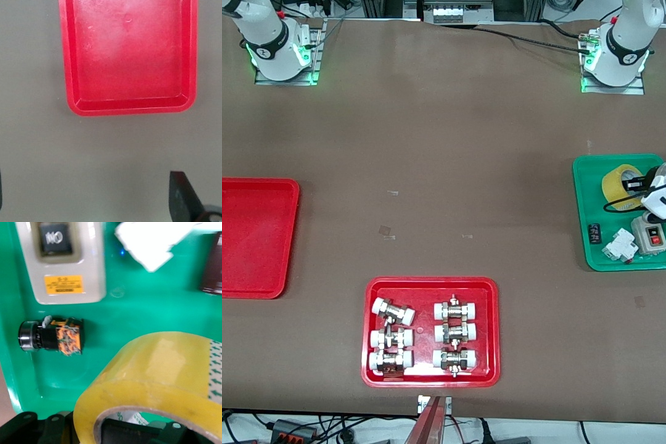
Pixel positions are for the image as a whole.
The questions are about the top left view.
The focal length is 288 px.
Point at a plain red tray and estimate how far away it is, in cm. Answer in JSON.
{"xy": [127, 27], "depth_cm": 58.4}
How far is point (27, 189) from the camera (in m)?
0.668
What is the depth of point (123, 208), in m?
0.677
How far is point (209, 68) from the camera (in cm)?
60.2
